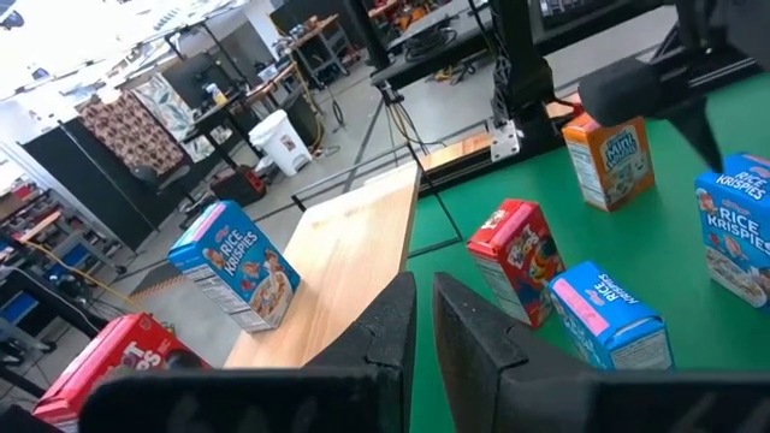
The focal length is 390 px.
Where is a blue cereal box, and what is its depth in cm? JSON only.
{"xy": [225, 256], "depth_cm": 37.0}
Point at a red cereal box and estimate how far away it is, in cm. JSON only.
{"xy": [511, 245], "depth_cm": 37.2}
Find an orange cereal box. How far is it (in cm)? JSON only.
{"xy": [608, 149], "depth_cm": 44.9}
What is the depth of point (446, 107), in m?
3.534
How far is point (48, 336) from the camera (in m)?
3.623
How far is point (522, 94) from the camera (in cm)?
59.7
